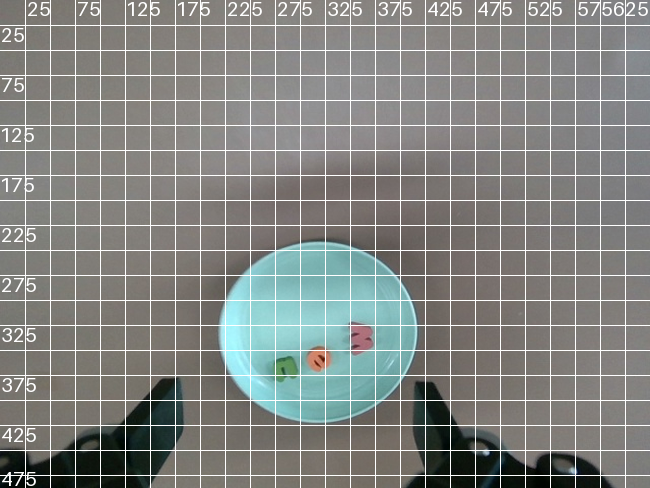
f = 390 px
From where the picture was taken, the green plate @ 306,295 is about 0.408 m away.
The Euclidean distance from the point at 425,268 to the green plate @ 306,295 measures 0.126 m.
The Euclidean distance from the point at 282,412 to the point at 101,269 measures 0.241 m.
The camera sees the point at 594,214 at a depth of 0.395 m.
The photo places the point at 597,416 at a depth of 0.451 m.
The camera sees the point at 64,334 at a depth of 0.419 m.
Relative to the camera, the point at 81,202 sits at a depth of 0.385 m.
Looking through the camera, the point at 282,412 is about 0.417 m away.
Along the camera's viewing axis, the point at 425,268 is 0.407 m out.
